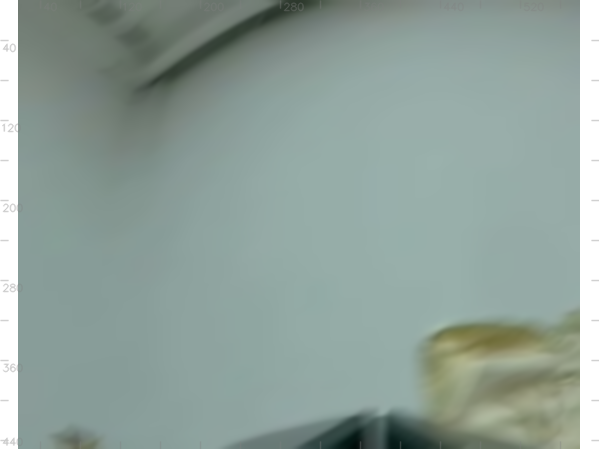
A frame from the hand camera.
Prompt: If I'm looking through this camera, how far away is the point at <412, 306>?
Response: approx. 26.1 inches

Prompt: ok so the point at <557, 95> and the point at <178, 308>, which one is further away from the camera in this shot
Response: the point at <178, 308>

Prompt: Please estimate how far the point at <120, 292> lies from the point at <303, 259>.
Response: approx. 39.8 inches

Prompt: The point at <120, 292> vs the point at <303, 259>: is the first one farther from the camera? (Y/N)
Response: Y

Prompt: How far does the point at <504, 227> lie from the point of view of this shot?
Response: approx. 24.2 inches

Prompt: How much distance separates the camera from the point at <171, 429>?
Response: approx. 36.2 inches

